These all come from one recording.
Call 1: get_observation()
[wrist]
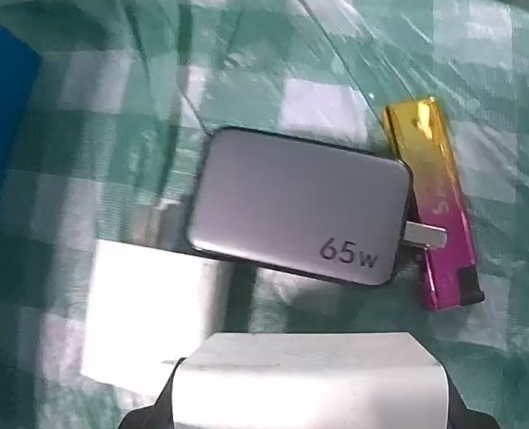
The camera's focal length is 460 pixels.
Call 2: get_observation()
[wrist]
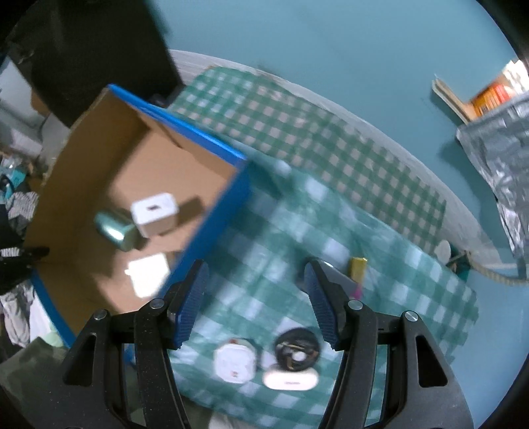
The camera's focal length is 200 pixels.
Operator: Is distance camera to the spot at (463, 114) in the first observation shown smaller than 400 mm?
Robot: yep
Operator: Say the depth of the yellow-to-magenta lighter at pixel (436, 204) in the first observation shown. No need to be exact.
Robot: The camera is 157 mm from the yellow-to-magenta lighter at pixel (436, 204) in the first observation shown.
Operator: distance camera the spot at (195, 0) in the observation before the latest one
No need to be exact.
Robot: Around 190 mm.
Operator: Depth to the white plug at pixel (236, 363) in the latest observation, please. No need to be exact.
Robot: About 211 mm from the camera.
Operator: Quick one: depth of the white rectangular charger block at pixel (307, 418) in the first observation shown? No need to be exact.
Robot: The depth is 89 mm.
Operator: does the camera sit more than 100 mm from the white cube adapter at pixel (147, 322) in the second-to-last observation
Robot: yep
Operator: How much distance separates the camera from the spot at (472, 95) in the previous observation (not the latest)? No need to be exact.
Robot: I'd say 169 mm.
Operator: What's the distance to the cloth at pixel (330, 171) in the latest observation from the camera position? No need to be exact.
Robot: It's roughly 611 mm from the lens.
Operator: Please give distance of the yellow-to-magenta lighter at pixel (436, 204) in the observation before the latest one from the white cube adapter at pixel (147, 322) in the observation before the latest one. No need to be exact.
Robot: 110 mm
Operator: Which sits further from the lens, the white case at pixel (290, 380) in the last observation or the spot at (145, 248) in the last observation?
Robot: That's the spot at (145, 248) in the last observation.
